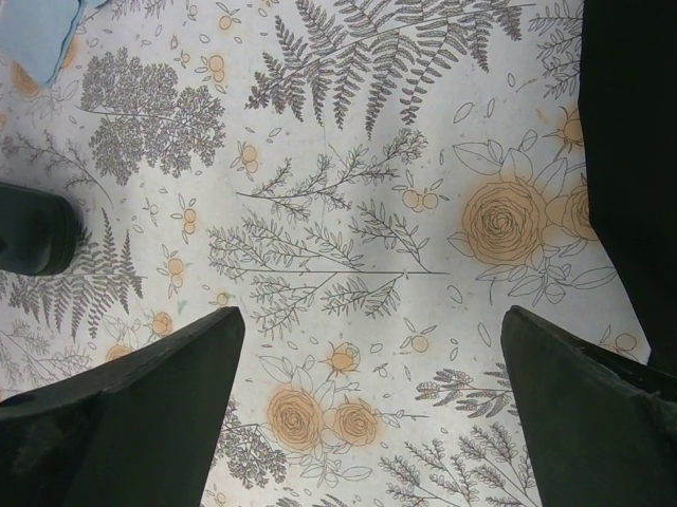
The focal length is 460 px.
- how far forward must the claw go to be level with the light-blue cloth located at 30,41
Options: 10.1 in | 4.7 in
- 10.1 in
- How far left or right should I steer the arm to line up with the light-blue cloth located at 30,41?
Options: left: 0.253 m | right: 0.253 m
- left: 0.253 m
